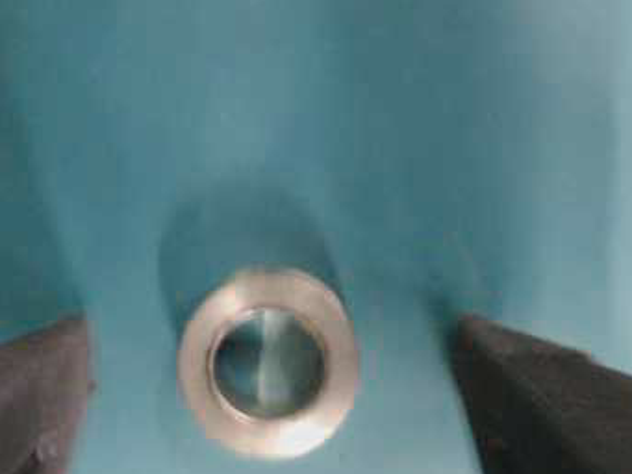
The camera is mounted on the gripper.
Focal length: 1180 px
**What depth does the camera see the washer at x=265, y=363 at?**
6.4 in

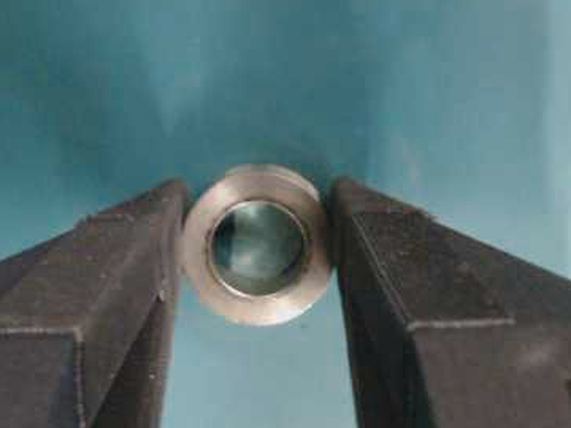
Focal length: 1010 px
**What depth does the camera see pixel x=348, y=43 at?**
6.0 in

